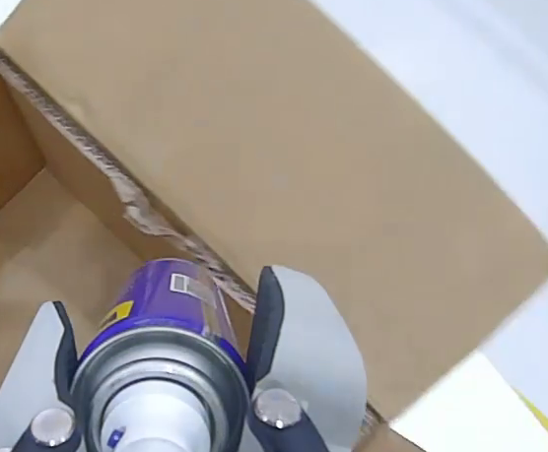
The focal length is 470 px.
Operator: How much distance lies between the spot at 432,434 and the can at 164,356, point to point? A rough figure will do. Write numbers in words.
Robot: forty centimetres
Operator: How much distance lies between the spot at 418,187 and the spot at 154,445, point to point? A rough figure will do. Write numbers in words.
Robot: twenty-one centimetres
Operator: How much distance lies between the spot at 99,359 and the spot at 17,415, point to point? A rough figure will do. Write numbers in words.
Robot: two centimetres
